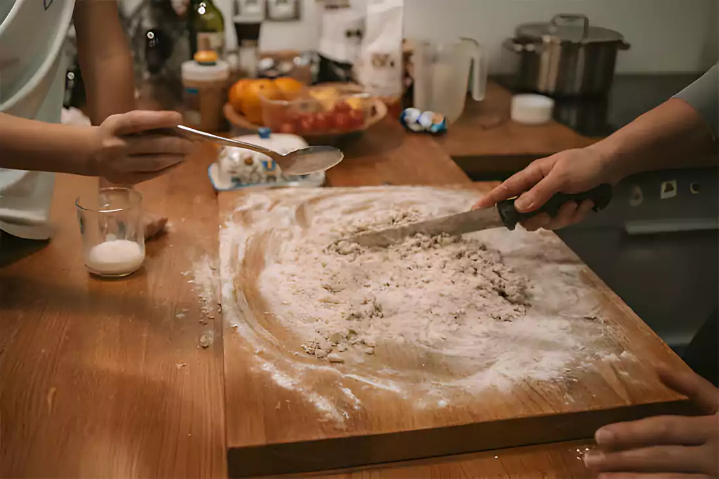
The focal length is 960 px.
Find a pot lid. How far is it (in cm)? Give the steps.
Pixel: (569, 29)
Edges: (518, 27), (623, 35)
Size in pixels = sqrt((623 - 518)^2 + (35 - 27)^2) = 105 px
True size ≈ 23.2 cm
Depth = focal length * true size / size in pixels = 960 * 23.2 / 105 = 212.1 cm
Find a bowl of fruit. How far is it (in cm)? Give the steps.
Pixel: (303, 108)
Edges: (227, 104), (385, 113)
Size in pixels = sqrt((385 - 227)^2 + (113 - 104)^2) = 158 px
True size ≈ 33.3 cm
Depth = focal length * true size / size in pixels = 960 * 33.3 / 158 = 202.3 cm
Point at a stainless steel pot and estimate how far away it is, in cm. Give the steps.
Pixel: (566, 57)
Edges: (504, 44), (627, 48)
Size in pixels = sqrt((627 - 504)^2 + (48 - 44)^2) = 123 px
True size ≈ 28.1 cm
Depth = focal length * true size / size in pixels = 960 * 28.1 / 123 = 219.3 cm
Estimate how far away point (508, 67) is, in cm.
250.5
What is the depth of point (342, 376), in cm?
130.1
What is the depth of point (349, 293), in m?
1.461
